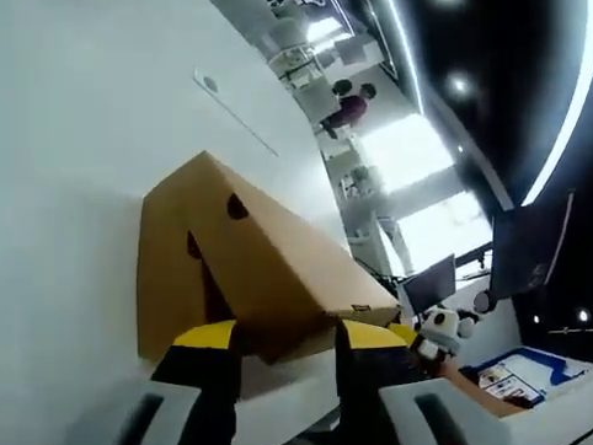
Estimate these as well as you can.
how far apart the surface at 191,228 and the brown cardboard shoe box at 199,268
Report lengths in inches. 1.1 inches
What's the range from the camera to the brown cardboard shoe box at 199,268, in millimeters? 146 millimeters
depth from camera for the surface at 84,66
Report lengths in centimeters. 18.0 centimeters
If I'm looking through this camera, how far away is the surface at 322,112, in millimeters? 2994 millimeters
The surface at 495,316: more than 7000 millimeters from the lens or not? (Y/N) N
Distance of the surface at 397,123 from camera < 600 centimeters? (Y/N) Y
